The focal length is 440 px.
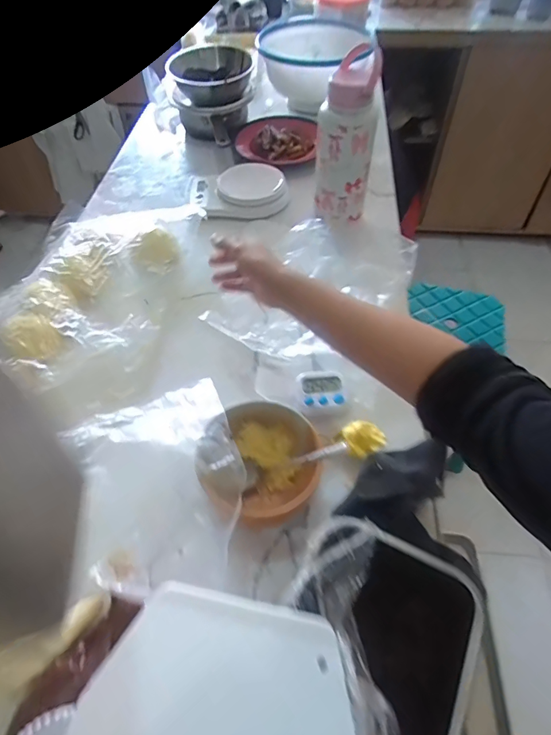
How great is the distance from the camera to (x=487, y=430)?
31.3cm

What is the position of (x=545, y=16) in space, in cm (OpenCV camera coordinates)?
(85.3, -110.9, 139.5)

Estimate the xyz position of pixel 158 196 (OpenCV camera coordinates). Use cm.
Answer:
(-22.6, -32.9, 84.8)

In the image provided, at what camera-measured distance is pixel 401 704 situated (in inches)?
14.75

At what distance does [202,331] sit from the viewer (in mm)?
647

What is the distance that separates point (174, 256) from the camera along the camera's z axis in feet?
2.282

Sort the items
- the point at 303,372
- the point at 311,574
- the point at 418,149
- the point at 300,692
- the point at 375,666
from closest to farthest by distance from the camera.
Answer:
the point at 300,692 → the point at 311,574 → the point at 375,666 → the point at 303,372 → the point at 418,149

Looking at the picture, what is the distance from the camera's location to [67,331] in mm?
601

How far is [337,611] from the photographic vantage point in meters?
0.342

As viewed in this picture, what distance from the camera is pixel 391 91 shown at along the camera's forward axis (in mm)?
1823

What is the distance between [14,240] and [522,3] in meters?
2.125

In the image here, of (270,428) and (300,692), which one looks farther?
(270,428)

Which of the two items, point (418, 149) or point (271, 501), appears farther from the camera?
point (418, 149)

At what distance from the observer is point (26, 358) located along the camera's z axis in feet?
1.895

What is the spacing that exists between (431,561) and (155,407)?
34.7 cm

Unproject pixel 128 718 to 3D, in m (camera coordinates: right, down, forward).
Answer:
(-0.102, 0.244, 0.307)

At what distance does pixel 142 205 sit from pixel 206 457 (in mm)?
580

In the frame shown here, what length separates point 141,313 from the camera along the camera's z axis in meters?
0.648

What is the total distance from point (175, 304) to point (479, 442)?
0.485m

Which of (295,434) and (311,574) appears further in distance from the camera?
(295,434)

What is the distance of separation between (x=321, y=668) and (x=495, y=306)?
3.531ft

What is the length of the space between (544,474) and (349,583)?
0.171 metres

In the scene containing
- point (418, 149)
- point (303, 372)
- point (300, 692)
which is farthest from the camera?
point (418, 149)
